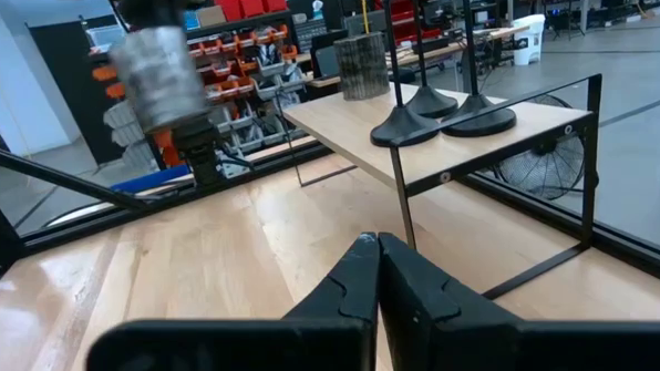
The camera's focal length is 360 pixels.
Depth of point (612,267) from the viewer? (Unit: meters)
I'd say 0.333 meters.
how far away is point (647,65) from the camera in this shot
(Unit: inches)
I'd say 138.1 inches.
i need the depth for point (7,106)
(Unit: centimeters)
I'd say 404.6 centimeters.
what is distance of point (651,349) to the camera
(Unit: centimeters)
Estimated at 3.2 centimeters.
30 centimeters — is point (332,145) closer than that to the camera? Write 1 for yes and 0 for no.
0
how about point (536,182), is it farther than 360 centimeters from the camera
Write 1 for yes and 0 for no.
0
